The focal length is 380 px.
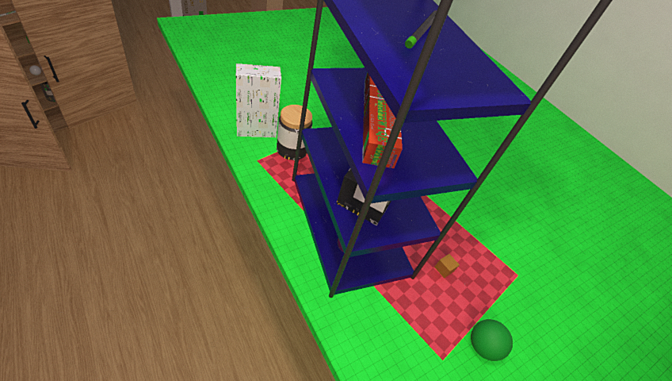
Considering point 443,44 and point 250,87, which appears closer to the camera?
point 443,44

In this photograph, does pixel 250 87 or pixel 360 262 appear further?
pixel 250 87

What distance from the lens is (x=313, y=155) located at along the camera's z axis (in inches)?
27.13

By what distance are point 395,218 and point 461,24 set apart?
3.916 feet

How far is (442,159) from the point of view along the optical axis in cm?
54.1

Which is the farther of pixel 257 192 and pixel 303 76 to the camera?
pixel 303 76

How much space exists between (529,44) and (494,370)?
1102 millimetres

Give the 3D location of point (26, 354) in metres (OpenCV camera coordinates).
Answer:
(-1.044, 0.552, 1.276)

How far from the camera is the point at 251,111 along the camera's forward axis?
0.851 metres

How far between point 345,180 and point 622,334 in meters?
0.641

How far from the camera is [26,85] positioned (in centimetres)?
142.5

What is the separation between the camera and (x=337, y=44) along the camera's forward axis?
4.177 feet

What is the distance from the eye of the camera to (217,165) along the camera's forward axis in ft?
6.473

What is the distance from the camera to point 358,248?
57.7 centimetres

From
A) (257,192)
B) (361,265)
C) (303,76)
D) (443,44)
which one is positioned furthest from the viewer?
(303,76)

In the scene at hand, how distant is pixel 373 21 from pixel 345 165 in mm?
266

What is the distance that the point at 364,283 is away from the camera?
689 mm

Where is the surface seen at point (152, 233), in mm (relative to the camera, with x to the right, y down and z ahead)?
(-801, 189, 1652)

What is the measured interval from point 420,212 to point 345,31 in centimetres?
32.1

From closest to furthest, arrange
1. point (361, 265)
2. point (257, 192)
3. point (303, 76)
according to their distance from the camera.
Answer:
point (361, 265) → point (257, 192) → point (303, 76)

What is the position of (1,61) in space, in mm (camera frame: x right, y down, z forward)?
(-1193, -459, 1349)

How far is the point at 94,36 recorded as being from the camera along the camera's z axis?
5.826 feet

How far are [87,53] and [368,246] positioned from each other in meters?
1.878
